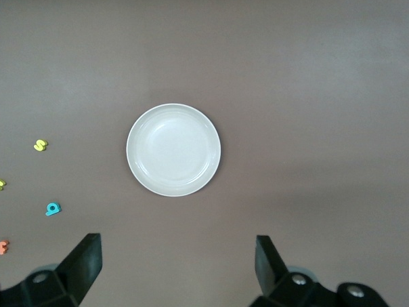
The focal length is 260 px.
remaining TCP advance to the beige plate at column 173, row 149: 16 inches
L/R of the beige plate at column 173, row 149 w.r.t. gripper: left
